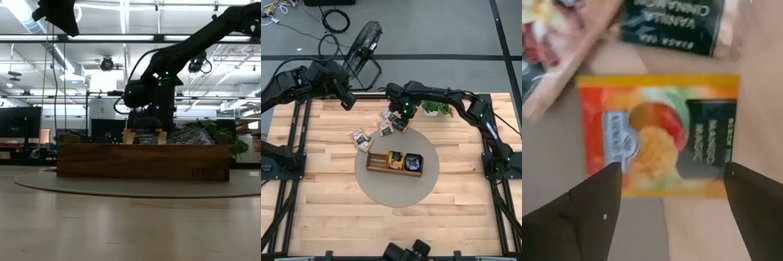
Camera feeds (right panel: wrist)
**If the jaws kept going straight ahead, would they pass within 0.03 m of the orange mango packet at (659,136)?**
yes

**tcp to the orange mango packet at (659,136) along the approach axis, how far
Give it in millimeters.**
12 mm

